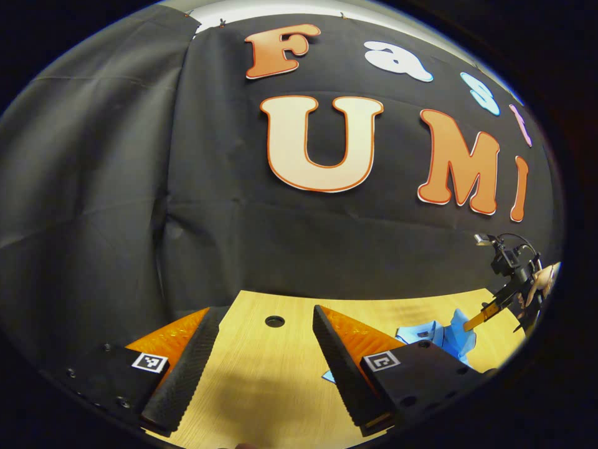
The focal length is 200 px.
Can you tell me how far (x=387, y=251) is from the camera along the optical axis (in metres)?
0.554

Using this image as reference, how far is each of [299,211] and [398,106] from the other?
0.476 metres

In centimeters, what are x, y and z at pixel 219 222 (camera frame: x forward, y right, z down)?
(55.4, -23.3, -0.6)

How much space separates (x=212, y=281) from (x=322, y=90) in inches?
29.86

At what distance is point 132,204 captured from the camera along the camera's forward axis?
336 millimetres

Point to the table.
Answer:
(253, 399)

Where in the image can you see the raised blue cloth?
[455, 333]

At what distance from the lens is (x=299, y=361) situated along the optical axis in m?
0.334

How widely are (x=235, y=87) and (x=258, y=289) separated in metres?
0.788

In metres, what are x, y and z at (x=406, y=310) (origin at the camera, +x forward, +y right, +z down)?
(0.508, 0.352, 0.297)

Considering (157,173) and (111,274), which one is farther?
(157,173)

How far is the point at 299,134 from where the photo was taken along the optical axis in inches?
19.93

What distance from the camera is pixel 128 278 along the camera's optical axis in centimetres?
32.6

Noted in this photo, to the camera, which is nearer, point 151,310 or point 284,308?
point 151,310

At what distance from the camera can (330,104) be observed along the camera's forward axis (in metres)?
0.467

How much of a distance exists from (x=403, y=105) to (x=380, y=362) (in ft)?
2.105

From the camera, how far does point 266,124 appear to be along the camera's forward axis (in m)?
0.518

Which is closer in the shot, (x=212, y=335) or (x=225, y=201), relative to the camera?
(x=212, y=335)

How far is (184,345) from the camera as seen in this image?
7.7cm
